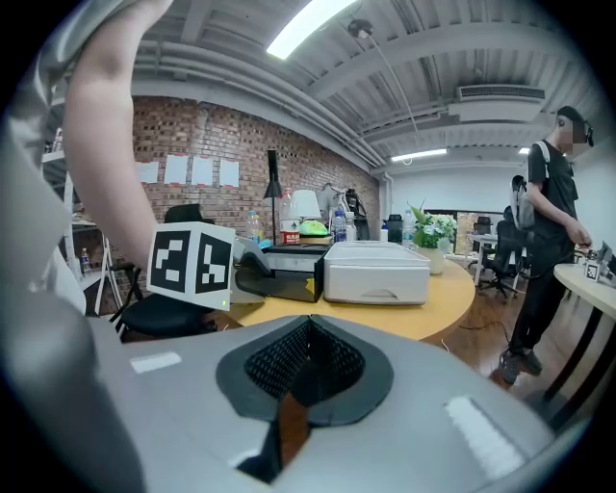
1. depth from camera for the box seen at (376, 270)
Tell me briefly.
About 0.22 metres from the camera.
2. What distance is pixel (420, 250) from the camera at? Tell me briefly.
Maybe 0.38 metres.
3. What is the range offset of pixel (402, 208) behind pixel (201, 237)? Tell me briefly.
Close to 3.52 metres.
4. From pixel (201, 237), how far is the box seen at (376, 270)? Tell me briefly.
Approximately 0.24 metres.
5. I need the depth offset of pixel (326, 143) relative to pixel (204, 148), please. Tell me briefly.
Roughly 1.24 metres farther from the camera.
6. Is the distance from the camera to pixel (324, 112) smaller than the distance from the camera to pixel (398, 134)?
Yes
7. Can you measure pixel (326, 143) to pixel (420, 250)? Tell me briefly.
Looks like 2.78 metres.
